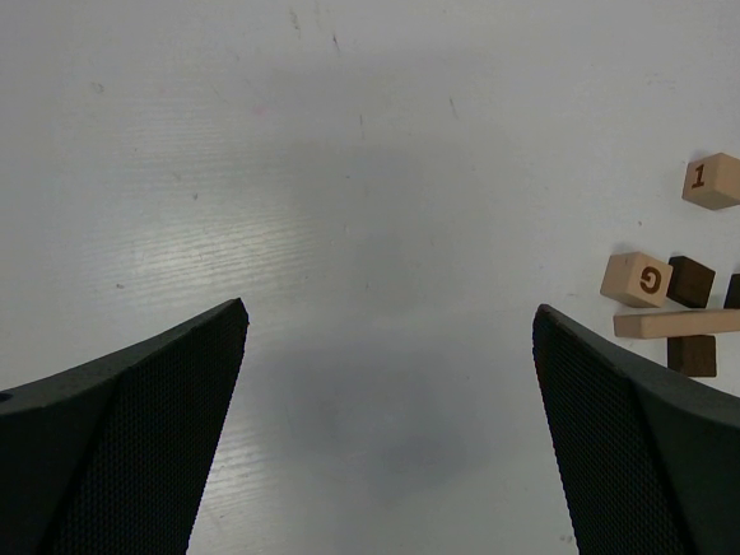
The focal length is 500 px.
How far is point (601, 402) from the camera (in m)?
0.095
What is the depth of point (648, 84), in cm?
37.2
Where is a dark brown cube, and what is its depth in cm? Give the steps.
Position in the image: (692, 278)
Edge pixels: (682, 304), (694, 261)
Apparent size = √((694 − 682)² + (304 − 261)²) = 45 px
Real size ≈ 3.2 cm
Distance from the camera = focal length × real size ÷ apparent size = 500 × 3.2 ÷ 45 = 35.6 cm
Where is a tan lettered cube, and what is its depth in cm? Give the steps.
Position in the image: (638, 278)
Edge pixels: (629, 306), (644, 254)
Apparent size = √((644 − 629)² + (306 − 254)²) = 54 px
Real size ≈ 3.6 cm
Distance from the camera = focal length × real size ÷ apparent size = 500 × 3.6 ÷ 54 = 33.3 cm
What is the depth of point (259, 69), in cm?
30.6
